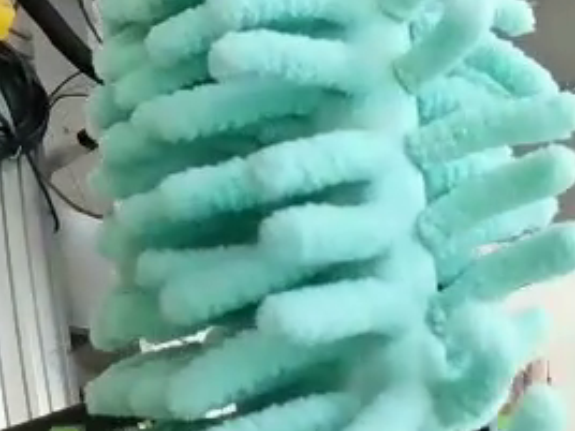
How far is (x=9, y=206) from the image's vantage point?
0.79 m

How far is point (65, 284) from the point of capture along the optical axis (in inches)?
32.20

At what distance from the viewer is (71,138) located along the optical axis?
37.03 inches

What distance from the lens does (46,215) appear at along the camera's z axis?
2.748 ft

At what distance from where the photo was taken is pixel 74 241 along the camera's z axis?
0.87m

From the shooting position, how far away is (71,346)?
0.78m
